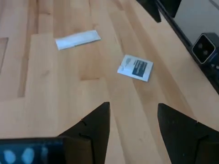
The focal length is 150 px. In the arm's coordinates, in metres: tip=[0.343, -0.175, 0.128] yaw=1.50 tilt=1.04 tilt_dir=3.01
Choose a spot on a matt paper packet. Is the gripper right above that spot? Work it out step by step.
Matt paper packet: pixel (134, 68)
Going straight down, the gripper lands at: (121, 151)
Offset right in the image ≈ 0.022 m
Offset up in the image ≈ 0.143 m
Image right, in the arm's axes = (cos(yaw), sin(yaw)) = (cos(1.50), sin(1.50)) = (0.071, 0.997)
Image up, in the arm's axes = (-sin(yaw), cos(yaw)) = (-0.997, 0.071)
Move = offset right × image right + offset up × image up = 0.022 × (0.071, 0.997) + 0.143 × (-0.997, 0.071) = (-0.141, 0.032) m
New position = tip + move = (0.343, -0.175) + (-0.141, 0.032) = (0.202, -0.143) m
Distance to move = √((-0.141)² + 0.032²) = 0.145 m
Lined up (within 0.02 m)? 0.145 ≥ 0.02, so no
